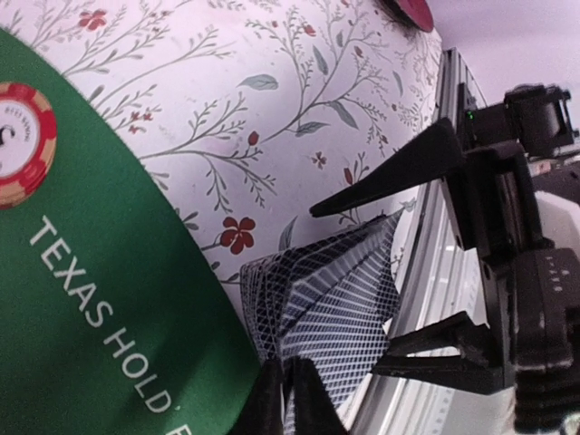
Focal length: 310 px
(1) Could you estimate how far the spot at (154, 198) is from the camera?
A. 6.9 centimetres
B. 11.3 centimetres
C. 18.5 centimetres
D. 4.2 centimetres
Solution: B.
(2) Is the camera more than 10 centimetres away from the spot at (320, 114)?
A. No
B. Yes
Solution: B.
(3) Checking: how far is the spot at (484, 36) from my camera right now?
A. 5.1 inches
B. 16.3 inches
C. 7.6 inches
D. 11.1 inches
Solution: B.
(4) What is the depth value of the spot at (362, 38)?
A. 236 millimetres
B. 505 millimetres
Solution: A.
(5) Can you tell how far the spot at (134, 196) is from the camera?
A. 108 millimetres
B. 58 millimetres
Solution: A.
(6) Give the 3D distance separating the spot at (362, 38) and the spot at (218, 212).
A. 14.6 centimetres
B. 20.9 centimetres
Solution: B.
